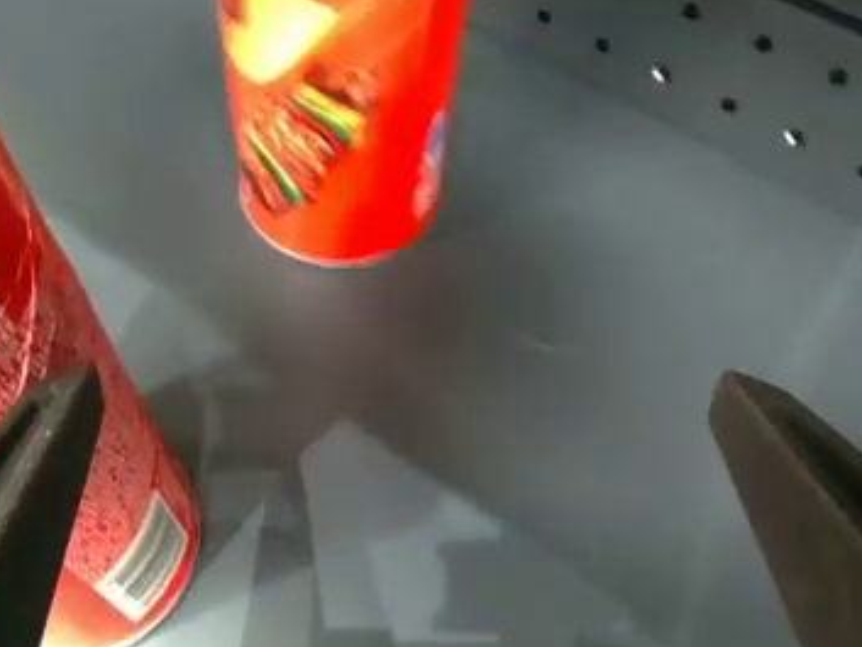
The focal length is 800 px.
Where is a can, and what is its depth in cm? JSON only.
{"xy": [340, 40], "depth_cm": 20.5}
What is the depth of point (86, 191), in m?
0.300
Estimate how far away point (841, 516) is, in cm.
8.9
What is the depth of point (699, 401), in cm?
26.0
